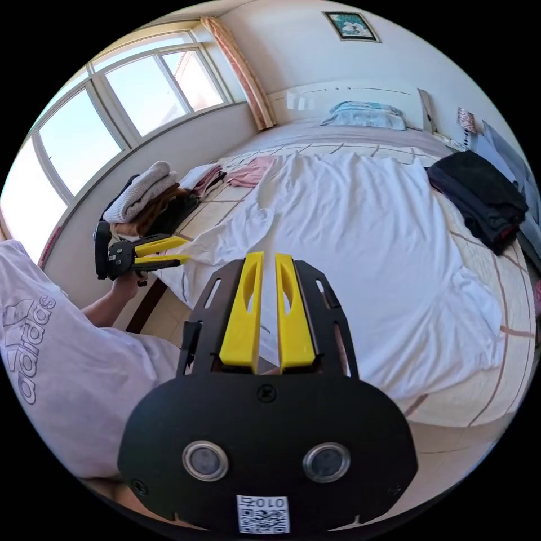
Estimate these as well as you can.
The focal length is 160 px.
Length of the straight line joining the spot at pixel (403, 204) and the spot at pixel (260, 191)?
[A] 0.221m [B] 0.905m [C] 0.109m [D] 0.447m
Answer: [D]
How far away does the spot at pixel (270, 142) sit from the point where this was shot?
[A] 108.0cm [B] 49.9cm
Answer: [A]
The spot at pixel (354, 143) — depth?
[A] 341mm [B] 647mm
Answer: [B]
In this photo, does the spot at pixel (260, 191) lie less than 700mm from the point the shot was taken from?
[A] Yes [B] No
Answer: [A]
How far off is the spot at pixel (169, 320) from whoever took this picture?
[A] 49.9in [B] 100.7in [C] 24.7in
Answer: [A]
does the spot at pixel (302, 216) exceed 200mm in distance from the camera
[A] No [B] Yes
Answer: [B]
